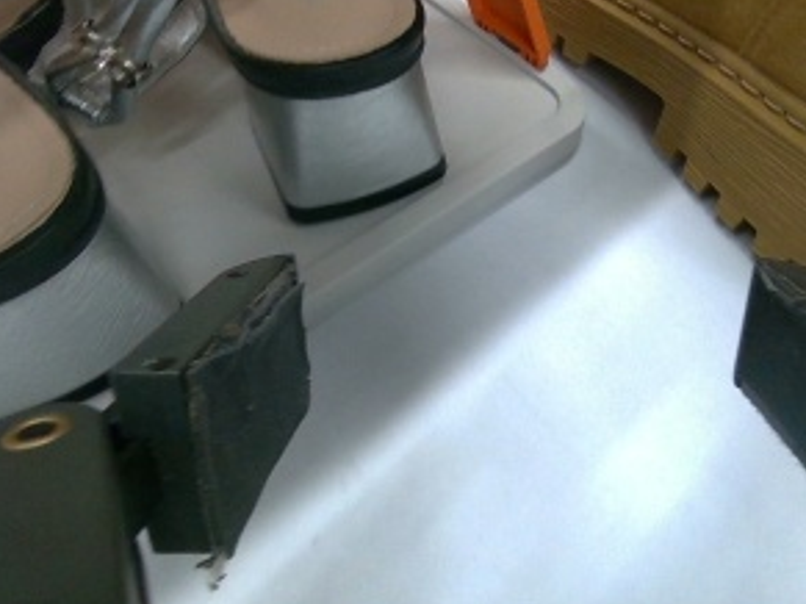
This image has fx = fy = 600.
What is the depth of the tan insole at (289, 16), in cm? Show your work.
Physical size ≈ 4.7 cm
Endpoints: (222, 16), (414, 16)
Apparent size = 414 - 222 = 192 px
Depth = focal length * physical size / apparent size = 600 * 4.7 / 192 = 14.7 cm
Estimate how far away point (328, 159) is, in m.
0.162
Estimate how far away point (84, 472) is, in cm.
6.1
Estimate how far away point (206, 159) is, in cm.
19.3
